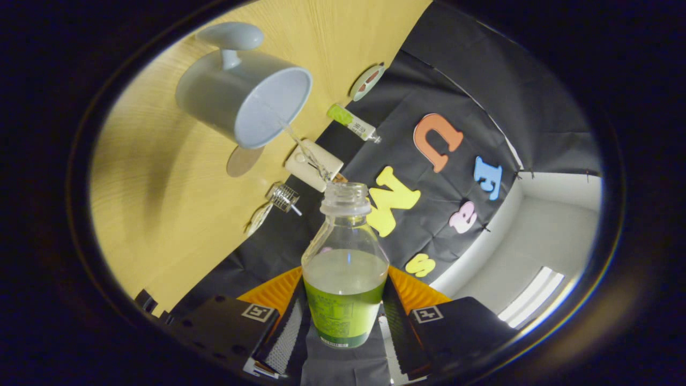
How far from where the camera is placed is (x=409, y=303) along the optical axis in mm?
79

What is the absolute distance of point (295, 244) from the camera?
913mm

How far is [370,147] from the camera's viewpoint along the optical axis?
762 millimetres

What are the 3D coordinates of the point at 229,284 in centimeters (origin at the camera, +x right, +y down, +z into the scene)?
(-68.6, 58.5, 68.8)

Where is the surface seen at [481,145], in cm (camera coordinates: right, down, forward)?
(84.0, -37.3, 79.4)

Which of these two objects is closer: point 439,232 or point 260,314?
point 260,314

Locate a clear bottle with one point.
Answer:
(343, 267)

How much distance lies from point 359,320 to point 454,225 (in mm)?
1090

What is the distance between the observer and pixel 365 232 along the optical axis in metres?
0.11

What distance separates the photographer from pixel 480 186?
89.4cm

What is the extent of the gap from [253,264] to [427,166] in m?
1.25

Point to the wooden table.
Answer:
[160,203]

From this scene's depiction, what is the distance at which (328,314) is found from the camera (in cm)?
10.0

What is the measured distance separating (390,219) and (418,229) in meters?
0.20

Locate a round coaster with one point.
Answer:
[367,82]

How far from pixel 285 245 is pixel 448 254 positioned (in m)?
1.10

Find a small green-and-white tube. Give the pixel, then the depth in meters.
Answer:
(352, 123), 0.486 meters

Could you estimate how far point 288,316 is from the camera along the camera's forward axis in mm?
69

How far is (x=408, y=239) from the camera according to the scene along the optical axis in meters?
0.93

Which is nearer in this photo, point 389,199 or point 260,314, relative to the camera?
point 260,314

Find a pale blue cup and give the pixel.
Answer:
(246, 96)

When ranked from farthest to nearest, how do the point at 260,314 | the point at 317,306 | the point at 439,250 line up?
the point at 439,250
the point at 317,306
the point at 260,314
